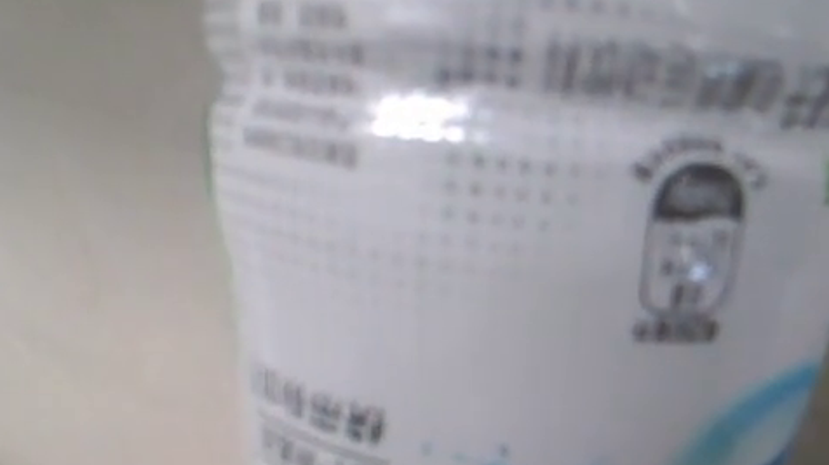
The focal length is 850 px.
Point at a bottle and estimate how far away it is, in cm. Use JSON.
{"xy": [544, 413], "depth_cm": 6.9}
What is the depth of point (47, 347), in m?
0.164
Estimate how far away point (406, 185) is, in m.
0.064
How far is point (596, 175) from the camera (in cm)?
6.2
